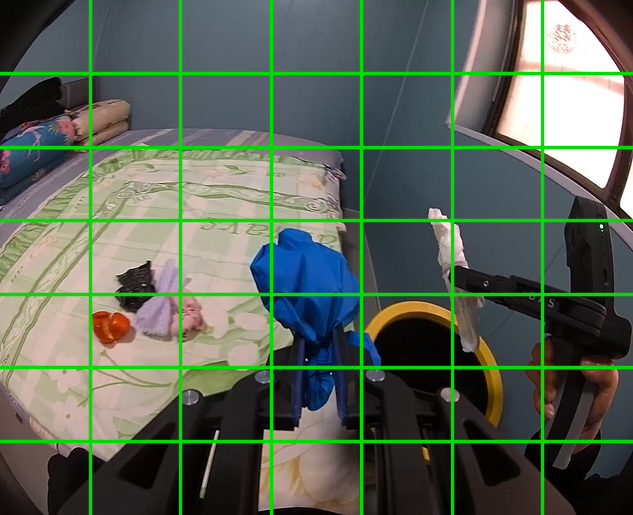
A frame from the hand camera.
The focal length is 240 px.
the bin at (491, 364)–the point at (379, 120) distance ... 1608mm.
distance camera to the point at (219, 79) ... 1214mm.
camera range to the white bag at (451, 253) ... 199mm.
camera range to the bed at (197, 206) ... 588mm.
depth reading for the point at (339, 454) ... 258mm.
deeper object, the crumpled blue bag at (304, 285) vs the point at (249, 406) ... The crumpled blue bag at (304, 285).
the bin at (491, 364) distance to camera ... 322mm.
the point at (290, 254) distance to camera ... 119mm.
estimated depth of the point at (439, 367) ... 410mm.
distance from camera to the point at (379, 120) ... 1404mm.
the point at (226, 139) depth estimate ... 1224mm.
